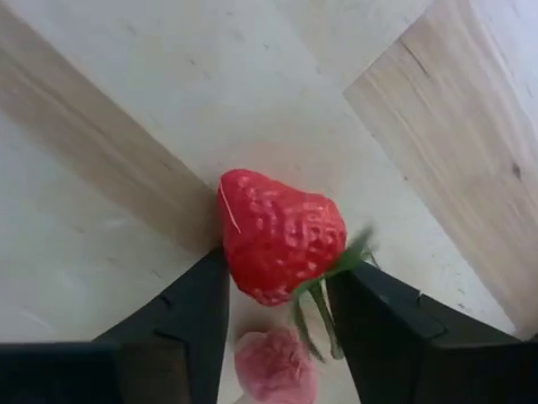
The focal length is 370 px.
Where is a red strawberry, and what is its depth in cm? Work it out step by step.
Location: (284, 229)
Opposite edges: (253, 297), (291, 188)
Size in the image = sqrt((291 - 253)^2 + (297 - 188)^2) = 115 px
Physical size: about 2.9 cm
Distance from the camera = focal length * physical size / size in the image = 370 * 2.9 / 115 = 9.3 cm
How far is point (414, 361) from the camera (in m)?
0.062
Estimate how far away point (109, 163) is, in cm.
9.4
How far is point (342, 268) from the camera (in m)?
0.094
